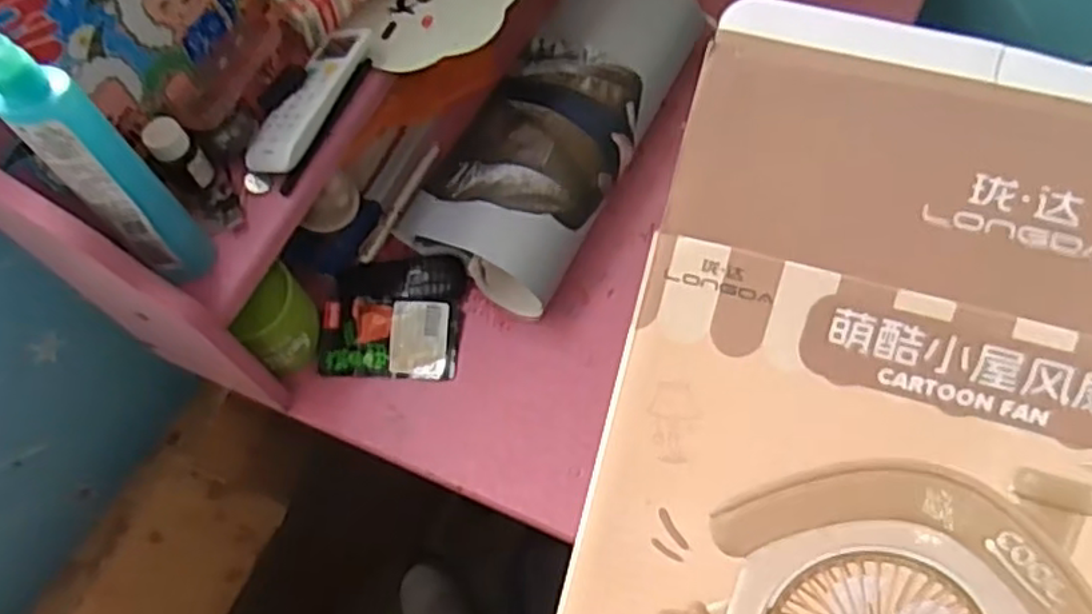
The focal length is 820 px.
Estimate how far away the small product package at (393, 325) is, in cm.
67.4
